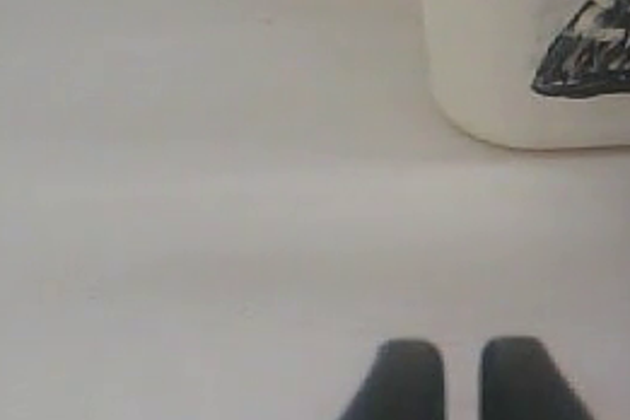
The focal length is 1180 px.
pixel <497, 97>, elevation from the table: 1.2 in.
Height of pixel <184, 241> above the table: 0.0 in.
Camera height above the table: 10.5 in.
